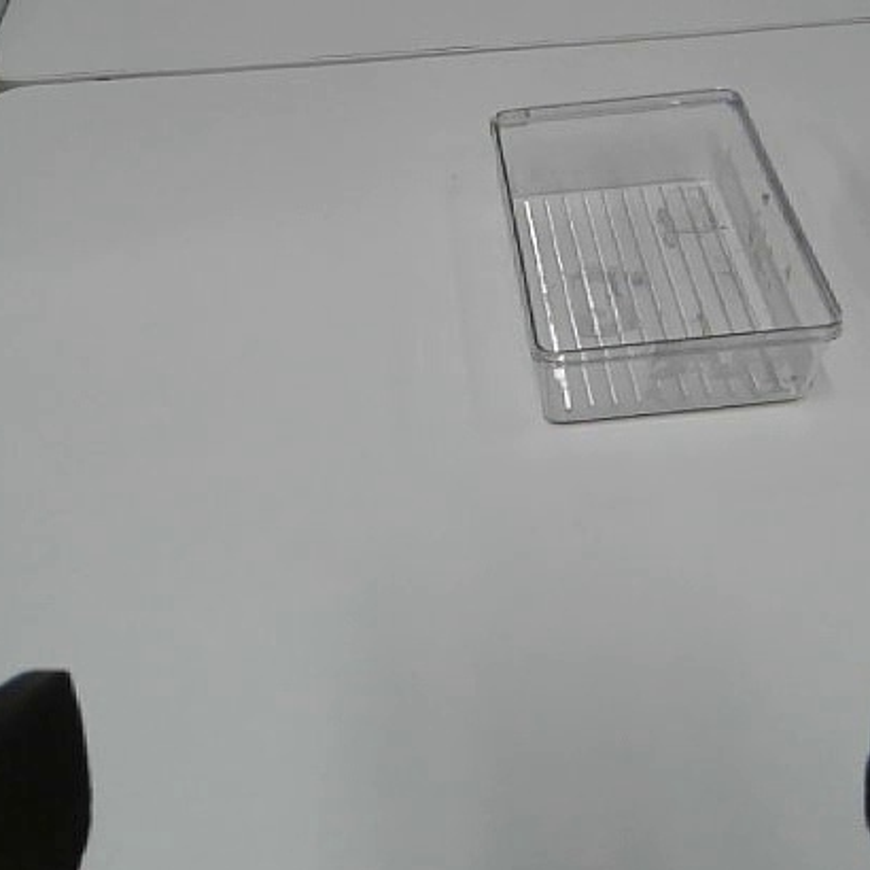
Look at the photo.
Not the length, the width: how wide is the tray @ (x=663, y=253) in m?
0.140
